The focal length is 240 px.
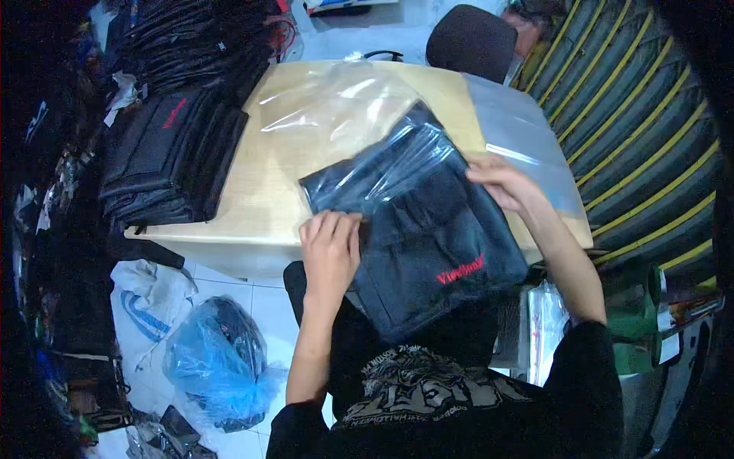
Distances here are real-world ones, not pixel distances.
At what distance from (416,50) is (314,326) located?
1372mm

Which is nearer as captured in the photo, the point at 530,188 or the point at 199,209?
the point at 530,188

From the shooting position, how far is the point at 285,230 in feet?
1.248

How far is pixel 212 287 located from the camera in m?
1.026

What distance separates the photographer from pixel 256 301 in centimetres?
104.3

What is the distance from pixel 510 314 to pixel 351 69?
815 millimetres

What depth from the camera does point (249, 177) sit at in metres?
0.398

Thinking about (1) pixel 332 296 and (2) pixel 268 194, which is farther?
(2) pixel 268 194

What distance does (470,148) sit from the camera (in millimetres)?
460

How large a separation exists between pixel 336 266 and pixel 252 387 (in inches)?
34.93

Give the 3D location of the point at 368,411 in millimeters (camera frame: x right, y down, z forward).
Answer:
(-4, 202, 214)

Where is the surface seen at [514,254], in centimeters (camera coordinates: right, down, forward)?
(20.3, 2.7, 29.0)

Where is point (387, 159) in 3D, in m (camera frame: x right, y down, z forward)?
(0.022, -0.110, 0.326)

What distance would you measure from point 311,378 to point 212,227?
312 millimetres

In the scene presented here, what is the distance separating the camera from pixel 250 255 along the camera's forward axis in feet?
3.482

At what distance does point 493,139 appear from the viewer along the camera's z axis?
0.478 m

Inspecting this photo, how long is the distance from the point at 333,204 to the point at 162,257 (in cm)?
127.3

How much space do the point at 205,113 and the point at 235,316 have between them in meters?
0.925

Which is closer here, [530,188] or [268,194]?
[530,188]

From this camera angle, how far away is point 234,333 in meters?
0.850

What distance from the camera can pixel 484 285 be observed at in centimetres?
31.9
